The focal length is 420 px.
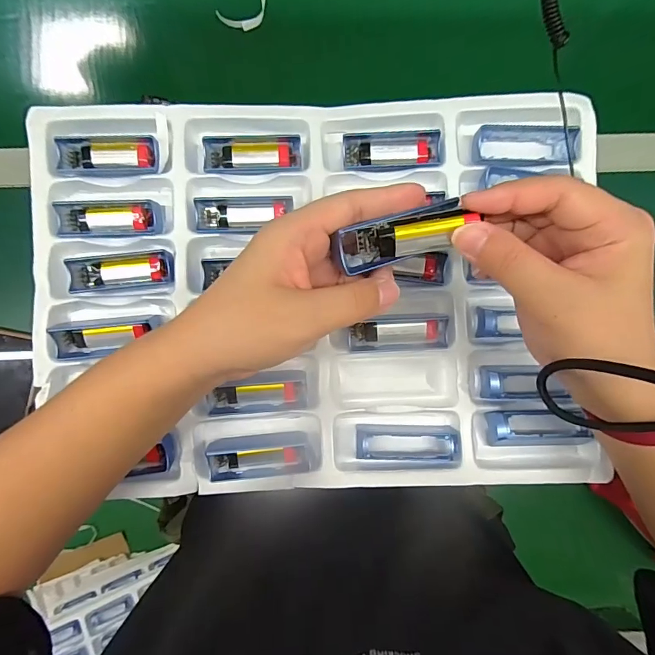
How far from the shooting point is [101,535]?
1.164m

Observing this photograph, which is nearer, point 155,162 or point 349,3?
point 155,162

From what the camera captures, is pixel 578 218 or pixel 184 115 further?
pixel 184 115

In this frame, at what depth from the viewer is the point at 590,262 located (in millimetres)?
212

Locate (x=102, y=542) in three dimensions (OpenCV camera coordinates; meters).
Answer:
(-0.621, 0.594, 1.167)

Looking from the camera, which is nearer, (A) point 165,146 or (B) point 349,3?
(A) point 165,146

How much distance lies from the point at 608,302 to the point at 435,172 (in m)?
0.186

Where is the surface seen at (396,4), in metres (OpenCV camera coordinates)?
(0.092, -0.426, 0.558)

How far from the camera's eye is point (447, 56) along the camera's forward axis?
1.926 ft

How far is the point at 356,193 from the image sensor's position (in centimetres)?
23.3

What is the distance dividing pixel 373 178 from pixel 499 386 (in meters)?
0.196

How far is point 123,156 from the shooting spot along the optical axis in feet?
1.128

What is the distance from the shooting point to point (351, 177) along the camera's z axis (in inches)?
13.84

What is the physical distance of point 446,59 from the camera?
0.588 metres

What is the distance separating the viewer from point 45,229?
33.8 cm

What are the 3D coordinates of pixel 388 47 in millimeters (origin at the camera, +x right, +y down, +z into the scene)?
(85, -390, 588)

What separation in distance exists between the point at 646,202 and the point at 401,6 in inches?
15.54

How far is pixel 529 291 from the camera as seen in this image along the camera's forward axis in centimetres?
21.3

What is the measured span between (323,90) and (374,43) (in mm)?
91

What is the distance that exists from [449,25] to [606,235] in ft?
1.671

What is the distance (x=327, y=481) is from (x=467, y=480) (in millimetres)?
110

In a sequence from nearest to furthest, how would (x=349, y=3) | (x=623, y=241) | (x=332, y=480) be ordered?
(x=623, y=241)
(x=332, y=480)
(x=349, y=3)

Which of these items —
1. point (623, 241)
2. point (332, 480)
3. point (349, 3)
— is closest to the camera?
point (623, 241)
